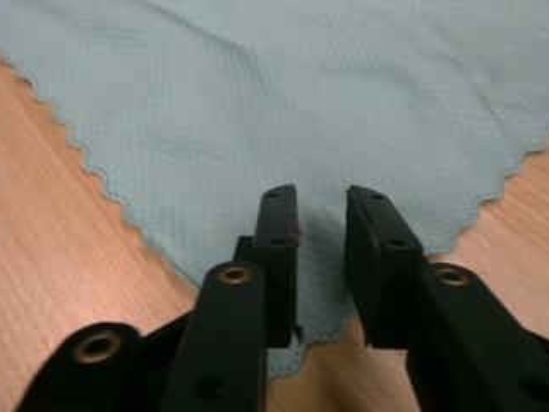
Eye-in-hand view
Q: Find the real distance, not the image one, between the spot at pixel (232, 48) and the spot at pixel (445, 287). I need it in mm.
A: Around 126 millimetres
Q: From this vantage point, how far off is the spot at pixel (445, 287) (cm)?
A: Around 6.4 centimetres
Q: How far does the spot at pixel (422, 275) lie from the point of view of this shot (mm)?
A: Around 68 millimetres
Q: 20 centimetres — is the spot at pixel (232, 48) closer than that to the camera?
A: Yep
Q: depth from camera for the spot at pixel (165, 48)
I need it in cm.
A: Around 15.3 centimetres
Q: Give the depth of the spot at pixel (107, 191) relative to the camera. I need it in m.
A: Around 0.125 metres
